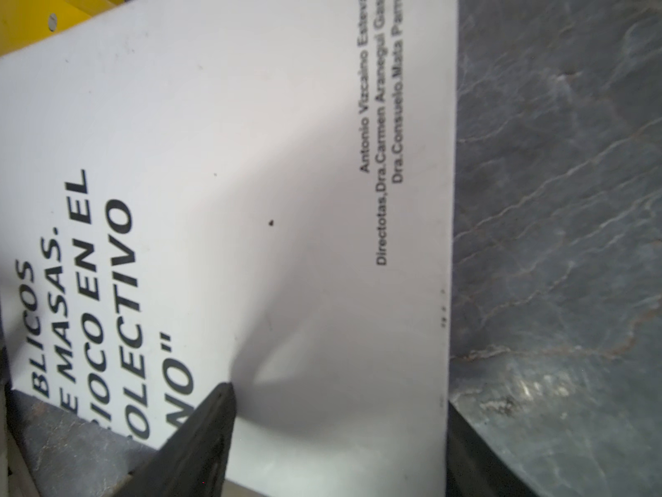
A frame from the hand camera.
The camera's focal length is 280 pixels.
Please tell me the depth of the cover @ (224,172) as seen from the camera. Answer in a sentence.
I'd estimate 3.3 inches.
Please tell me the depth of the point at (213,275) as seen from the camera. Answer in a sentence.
I'd estimate 3.6 inches.
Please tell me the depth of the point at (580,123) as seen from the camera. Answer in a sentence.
I'd estimate 3.5 inches.
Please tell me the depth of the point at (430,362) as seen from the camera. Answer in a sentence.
I'd estimate 2.7 inches.
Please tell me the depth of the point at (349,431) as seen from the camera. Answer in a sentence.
I'd estimate 3.1 inches.
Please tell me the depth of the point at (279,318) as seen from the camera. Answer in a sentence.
I'd estimate 3.3 inches.
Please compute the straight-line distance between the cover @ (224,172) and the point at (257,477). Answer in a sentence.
The distance is about 3.7 inches.
